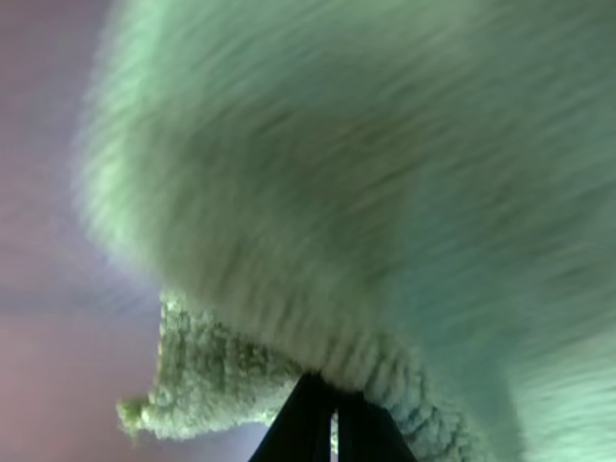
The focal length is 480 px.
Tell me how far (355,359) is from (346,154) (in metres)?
0.035

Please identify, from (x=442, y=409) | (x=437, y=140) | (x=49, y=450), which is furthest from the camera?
(x=49, y=450)

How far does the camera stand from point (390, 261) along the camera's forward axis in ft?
0.241

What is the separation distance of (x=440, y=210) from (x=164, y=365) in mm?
59

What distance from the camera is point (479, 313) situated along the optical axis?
0.074 m

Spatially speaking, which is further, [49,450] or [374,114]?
[49,450]

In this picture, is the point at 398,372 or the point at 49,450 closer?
the point at 398,372

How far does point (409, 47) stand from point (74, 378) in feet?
0.301

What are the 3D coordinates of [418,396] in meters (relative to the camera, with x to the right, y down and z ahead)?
(0.020, 0.029, 0.084)

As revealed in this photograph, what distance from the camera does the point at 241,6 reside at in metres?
0.062

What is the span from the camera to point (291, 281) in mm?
78

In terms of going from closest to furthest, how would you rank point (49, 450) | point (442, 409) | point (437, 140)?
1. point (437, 140)
2. point (442, 409)
3. point (49, 450)

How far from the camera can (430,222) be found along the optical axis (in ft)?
0.227

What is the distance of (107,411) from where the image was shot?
0.106m

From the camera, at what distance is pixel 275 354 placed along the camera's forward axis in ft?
0.278

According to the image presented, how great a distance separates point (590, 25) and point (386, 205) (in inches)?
1.34

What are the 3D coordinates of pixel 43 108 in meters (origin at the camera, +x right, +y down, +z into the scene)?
(-0.040, -0.019, 0.075)

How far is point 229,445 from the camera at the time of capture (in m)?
0.108

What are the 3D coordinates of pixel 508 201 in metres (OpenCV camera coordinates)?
(0.028, -0.004, 0.065)

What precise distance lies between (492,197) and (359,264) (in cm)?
2.2

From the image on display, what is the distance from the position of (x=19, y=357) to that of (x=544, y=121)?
10.5 cm

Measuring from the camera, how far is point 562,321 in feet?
0.232
